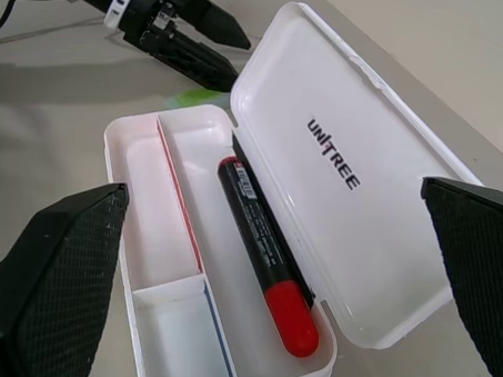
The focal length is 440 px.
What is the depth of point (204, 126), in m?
0.306
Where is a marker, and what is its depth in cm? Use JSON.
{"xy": [264, 255], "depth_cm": 21.7}
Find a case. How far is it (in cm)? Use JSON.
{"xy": [228, 261], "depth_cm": 23.2}
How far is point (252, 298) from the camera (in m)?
0.217
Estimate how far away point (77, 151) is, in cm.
29.4
